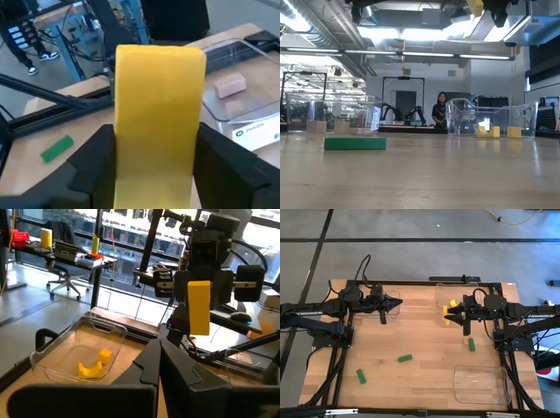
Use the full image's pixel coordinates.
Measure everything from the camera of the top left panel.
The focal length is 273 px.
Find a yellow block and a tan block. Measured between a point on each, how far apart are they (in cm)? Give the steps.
Yellow block: at (157, 109), depth ≈ 9.3 cm
Tan block: at (230, 85), depth ≈ 57.0 cm
Difference across the image ≈ 20.3 cm
Depth difference = 57.0 − 9.3 = 47.7 cm
Total distance = √(difference across the image² + depth difference²) = √(20.3² + 47.7²) = 51.8 cm
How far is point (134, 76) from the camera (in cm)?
9.0
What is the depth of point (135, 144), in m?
0.095
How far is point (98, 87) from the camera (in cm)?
77.2
